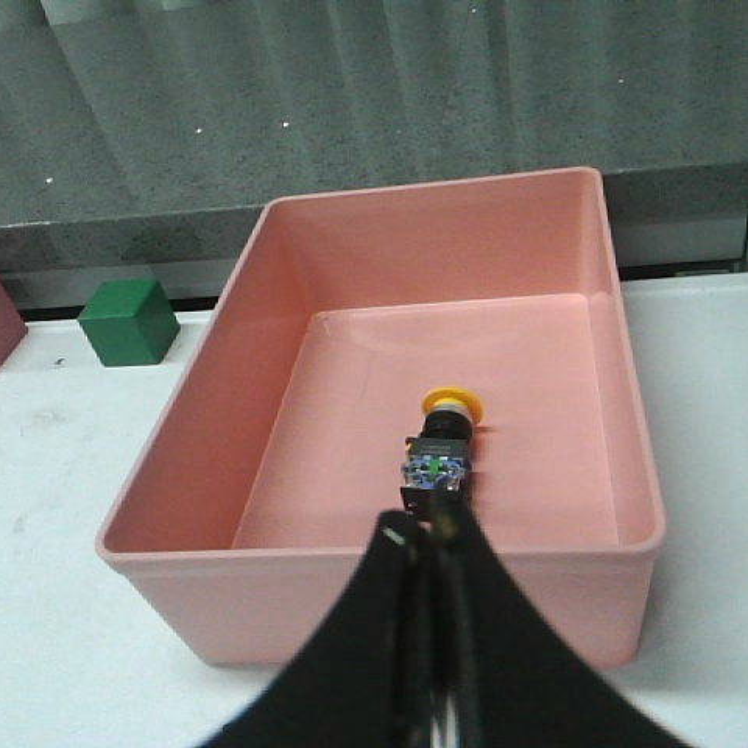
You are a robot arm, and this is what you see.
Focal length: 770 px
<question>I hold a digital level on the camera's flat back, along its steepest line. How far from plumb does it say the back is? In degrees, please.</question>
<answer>around 39 deg</answer>
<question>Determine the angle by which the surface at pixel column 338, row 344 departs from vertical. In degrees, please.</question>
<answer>around 89 deg</answer>
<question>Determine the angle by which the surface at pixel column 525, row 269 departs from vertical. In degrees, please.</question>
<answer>around 0 deg</answer>
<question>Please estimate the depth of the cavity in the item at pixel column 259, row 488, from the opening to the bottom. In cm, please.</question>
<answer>around 9.8 centimetres</answer>
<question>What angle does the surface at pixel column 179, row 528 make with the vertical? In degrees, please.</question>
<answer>around 3 deg</answer>
